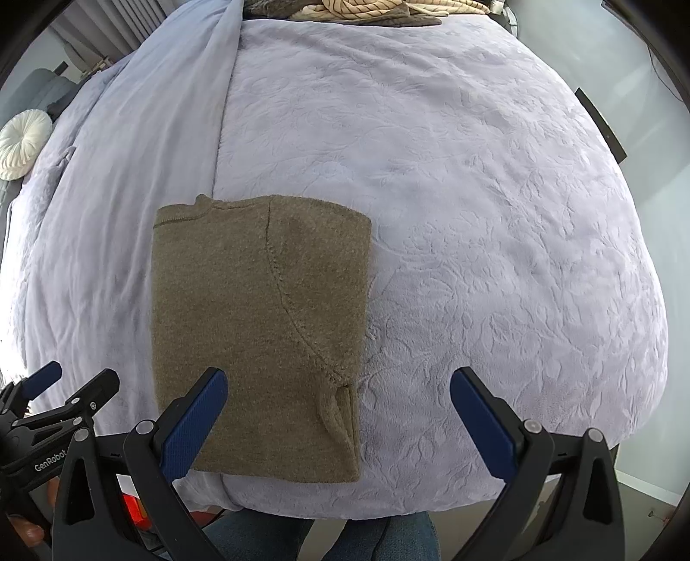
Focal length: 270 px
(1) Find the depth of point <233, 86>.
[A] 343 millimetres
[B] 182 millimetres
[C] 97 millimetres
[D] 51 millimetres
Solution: [A]
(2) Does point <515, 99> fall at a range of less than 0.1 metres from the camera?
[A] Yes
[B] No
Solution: [B]
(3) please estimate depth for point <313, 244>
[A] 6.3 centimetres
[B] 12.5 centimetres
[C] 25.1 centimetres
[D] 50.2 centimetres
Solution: [C]
